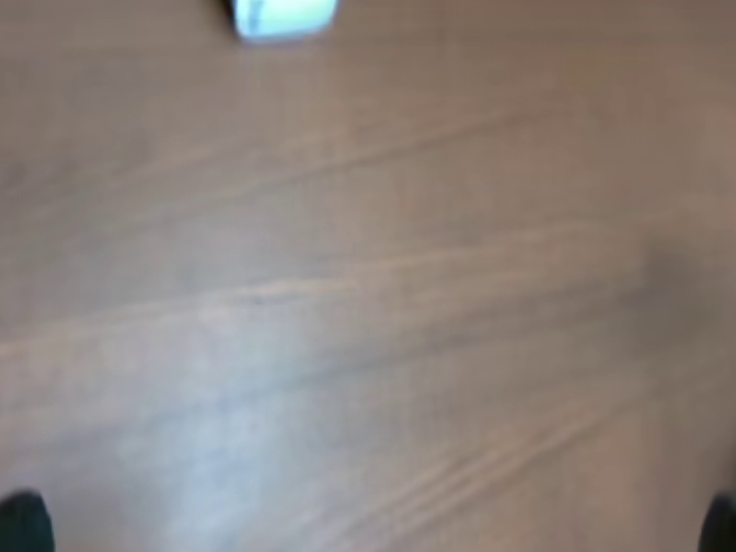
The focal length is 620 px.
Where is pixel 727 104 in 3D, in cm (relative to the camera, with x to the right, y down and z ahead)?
(40.4, -19.3, 70.6)

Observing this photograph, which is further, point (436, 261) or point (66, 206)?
point (436, 261)

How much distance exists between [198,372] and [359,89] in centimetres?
28.0

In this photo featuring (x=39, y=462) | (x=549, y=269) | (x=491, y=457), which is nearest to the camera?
(x=39, y=462)

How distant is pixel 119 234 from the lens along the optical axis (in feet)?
1.44

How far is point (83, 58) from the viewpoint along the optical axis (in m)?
0.47

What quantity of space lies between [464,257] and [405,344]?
0.10 meters

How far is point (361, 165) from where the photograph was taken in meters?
0.52

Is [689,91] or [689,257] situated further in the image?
[689,91]

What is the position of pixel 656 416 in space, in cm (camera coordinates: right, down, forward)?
(25.2, 12.3, 53.7)

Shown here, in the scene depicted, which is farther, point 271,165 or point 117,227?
point 271,165

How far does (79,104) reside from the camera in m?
0.46

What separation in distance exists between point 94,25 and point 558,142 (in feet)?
1.36

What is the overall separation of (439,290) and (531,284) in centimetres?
8.9

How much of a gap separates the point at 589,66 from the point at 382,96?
24.5 cm

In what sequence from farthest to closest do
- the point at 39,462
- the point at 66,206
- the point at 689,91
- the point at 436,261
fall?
the point at 689,91 → the point at 436,261 → the point at 66,206 → the point at 39,462

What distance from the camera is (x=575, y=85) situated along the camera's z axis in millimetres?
635

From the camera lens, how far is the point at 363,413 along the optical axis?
1.486 ft

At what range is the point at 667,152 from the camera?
64.8cm

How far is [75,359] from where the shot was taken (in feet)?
1.32

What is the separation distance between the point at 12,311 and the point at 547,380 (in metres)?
0.40

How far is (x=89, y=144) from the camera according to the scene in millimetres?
452

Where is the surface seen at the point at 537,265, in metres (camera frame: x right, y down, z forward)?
(0.148, -0.009, 0.547)
